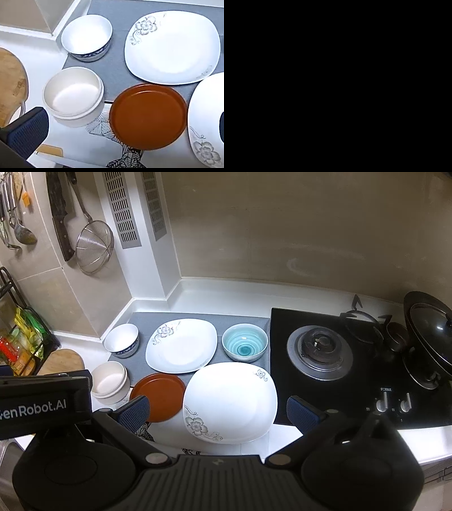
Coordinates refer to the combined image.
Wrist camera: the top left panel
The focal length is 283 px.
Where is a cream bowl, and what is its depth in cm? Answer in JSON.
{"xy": [73, 101], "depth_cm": 56.6}
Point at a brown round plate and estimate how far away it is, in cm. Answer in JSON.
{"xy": [148, 115], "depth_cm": 52.7}
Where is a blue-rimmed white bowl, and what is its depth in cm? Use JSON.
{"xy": [87, 37], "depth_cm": 64.0}
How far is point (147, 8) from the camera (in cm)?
72.0
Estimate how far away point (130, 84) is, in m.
0.583
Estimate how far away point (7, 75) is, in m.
0.630
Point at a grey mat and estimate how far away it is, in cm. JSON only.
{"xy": [115, 8], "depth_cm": 73.3}
